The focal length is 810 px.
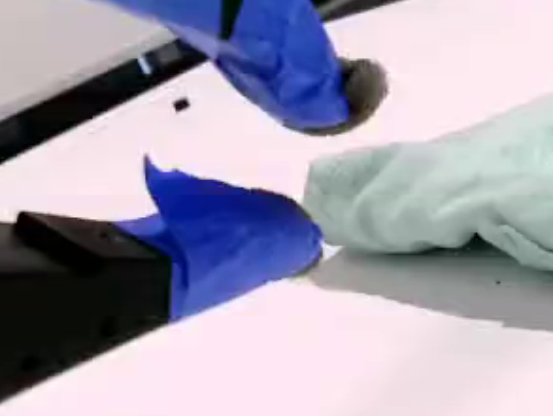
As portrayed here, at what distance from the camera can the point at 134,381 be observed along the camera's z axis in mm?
225

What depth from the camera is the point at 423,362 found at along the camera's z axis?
160 mm

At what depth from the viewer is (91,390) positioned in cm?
23.4

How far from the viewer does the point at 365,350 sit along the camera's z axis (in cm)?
17.8

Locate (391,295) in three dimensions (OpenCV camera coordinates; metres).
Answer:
(0.029, 0.024, 0.199)

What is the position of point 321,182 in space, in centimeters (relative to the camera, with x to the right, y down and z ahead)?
(1.3, -0.8, 23.6)

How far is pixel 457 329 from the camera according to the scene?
166 mm

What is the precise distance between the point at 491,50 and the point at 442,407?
37.5 centimetres

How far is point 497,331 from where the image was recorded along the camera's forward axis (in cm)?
15.7

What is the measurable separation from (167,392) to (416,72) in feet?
1.18

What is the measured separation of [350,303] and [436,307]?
0.103ft

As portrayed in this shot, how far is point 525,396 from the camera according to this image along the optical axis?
133 mm

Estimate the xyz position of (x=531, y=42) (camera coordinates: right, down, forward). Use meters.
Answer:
(0.140, -0.100, 0.436)

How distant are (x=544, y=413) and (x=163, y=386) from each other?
11.3cm

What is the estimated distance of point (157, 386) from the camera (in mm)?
214

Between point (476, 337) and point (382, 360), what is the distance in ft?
0.07

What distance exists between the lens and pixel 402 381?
0.16 meters
